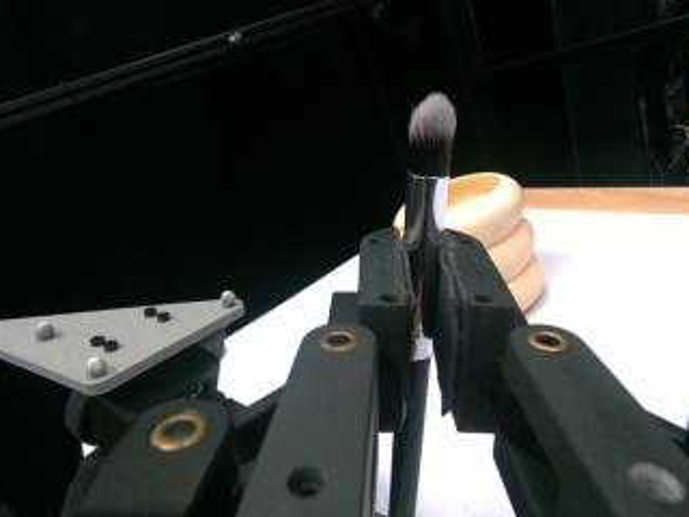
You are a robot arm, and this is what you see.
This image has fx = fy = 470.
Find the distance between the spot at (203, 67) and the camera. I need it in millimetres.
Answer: Around 883 millimetres.
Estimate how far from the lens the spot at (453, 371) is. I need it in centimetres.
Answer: Around 8.4 centimetres.
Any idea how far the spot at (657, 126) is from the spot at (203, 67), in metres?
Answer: Around 1.520 metres.
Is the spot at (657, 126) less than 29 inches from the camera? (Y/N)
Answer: N.
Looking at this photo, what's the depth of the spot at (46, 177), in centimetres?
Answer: Around 79.2 centimetres.
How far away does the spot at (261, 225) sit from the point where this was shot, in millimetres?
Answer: Around 976 millimetres.
